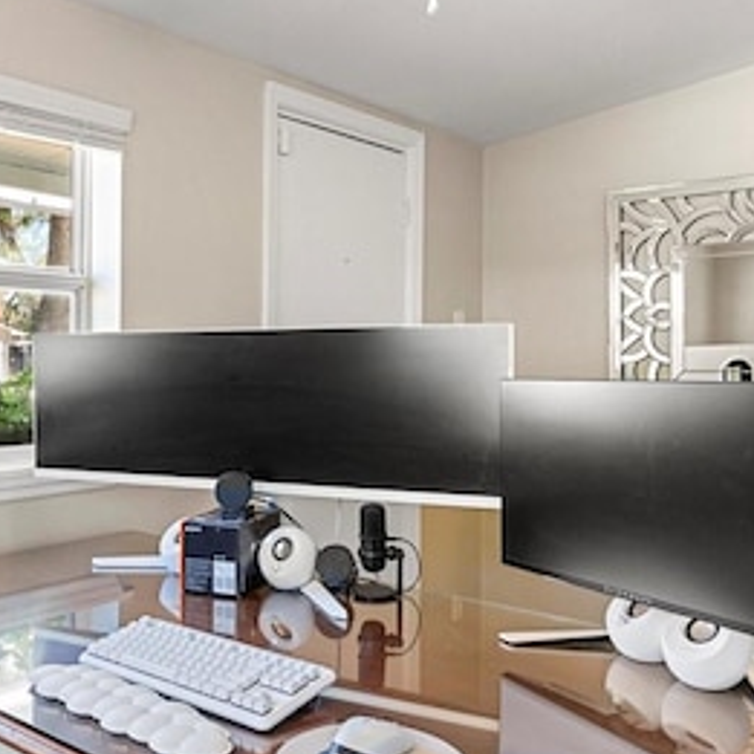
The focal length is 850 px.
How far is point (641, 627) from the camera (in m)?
1.340
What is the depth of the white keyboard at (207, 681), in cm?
123.5
